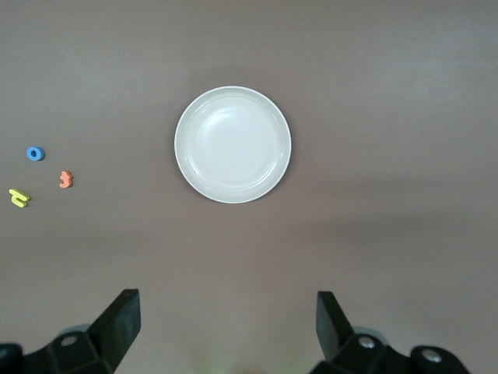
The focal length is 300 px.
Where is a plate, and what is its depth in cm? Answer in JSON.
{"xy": [232, 136], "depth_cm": 52.8}
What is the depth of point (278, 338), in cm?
62.5
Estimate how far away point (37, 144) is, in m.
0.54
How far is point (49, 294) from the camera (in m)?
0.60
